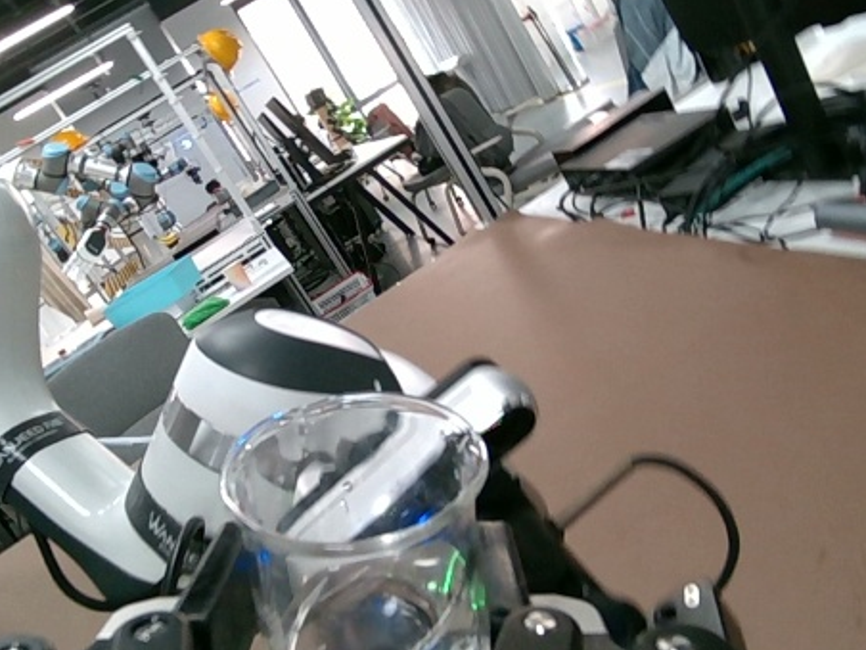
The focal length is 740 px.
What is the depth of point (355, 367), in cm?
29.7
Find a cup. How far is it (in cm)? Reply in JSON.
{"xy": [349, 491], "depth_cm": 16.5}
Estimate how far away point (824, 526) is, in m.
0.42
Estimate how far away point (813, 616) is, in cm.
37.8
